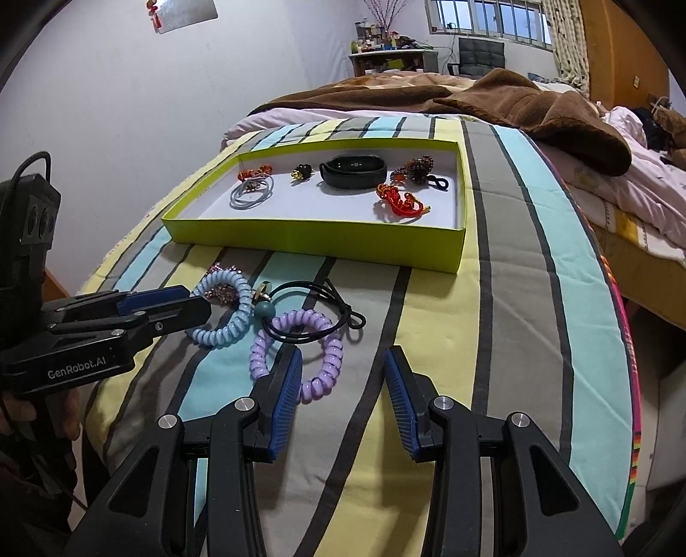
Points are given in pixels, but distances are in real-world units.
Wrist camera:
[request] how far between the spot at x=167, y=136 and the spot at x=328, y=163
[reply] About 50.8 inches.
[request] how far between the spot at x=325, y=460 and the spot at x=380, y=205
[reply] About 7.4 inches.
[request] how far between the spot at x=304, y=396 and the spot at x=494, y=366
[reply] About 3.7 inches.
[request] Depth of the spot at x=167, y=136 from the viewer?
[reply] About 37.8 inches.
